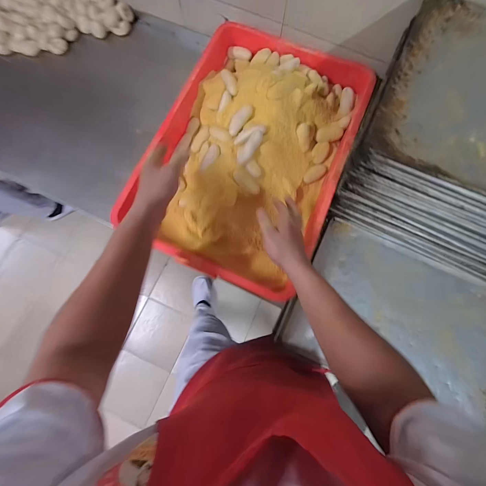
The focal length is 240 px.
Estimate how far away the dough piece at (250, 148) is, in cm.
52.7
